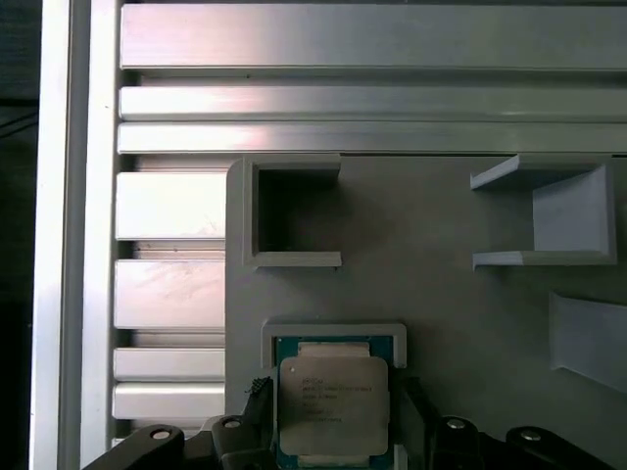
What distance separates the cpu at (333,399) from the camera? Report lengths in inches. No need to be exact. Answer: Around 6 inches.
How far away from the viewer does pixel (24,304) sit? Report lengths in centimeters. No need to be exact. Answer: Pixel (24,304) sits about 99 centimeters away.
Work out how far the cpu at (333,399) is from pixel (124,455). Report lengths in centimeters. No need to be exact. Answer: That's roughly 8 centimeters.
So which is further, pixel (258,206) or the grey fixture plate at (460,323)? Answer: The grey fixture plate at (460,323) is deeper.
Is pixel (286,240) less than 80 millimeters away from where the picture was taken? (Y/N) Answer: N.
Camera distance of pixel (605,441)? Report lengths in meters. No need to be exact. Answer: I'd say 0.17 meters.
